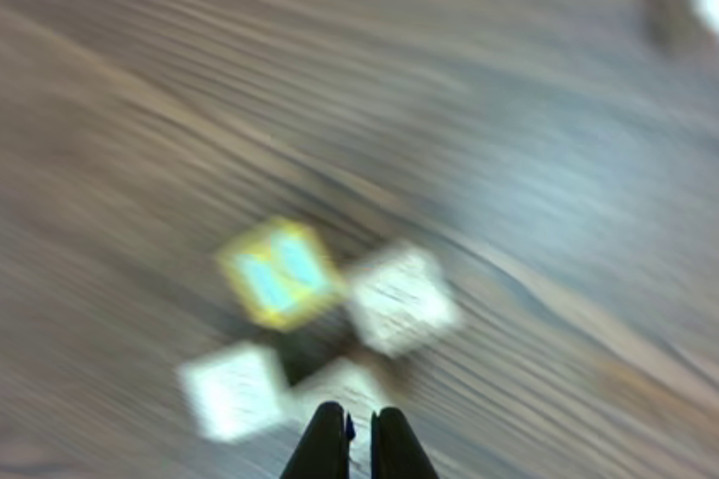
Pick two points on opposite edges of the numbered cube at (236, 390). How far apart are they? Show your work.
Physical size ~ 3.2 cm
Edge pixels: (222, 352), (253, 435)
Size in pixels = sqrt((253 - 222)**2 + (435 - 352)**2) = 89 px
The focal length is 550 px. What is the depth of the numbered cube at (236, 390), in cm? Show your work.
Distance from the camera = focal length * physical size / size in pixels = 550 * 3.2 / 89 = 19.8 cm
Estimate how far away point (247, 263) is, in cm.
19.6
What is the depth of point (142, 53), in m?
0.23
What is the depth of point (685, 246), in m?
0.21
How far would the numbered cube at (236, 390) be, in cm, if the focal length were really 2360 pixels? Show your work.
Distance from the camera = focal length * physical size / size in pixels = 2360 * 3.2 / 89 = 84.9 cm
